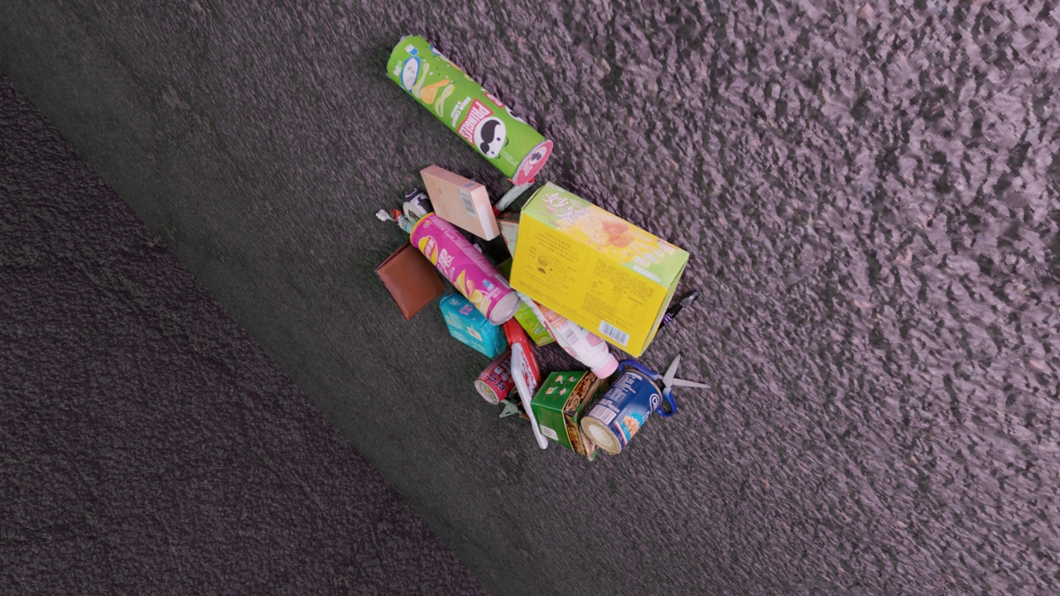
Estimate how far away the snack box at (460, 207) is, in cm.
115.6
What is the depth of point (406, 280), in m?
1.402
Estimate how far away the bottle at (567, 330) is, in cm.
116.2
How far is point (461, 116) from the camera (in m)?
0.942
